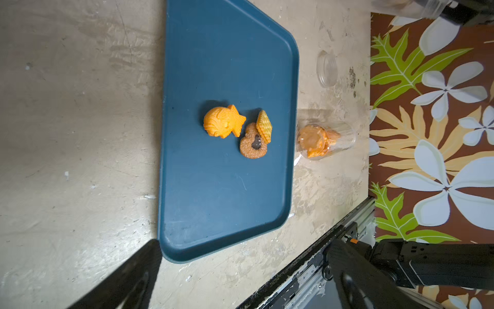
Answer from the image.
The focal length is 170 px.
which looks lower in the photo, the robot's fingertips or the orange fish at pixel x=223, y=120 the robot's fingertips
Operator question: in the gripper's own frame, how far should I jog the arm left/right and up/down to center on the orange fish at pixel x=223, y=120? left: 0.026 meters and up: 0.027 meters
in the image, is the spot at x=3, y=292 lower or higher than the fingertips lower
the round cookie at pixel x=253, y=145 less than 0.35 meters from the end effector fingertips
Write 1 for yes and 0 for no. 1
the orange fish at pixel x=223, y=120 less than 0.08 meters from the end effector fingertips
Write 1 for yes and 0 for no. 0
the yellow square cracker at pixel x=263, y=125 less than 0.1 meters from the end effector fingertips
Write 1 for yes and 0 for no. 0
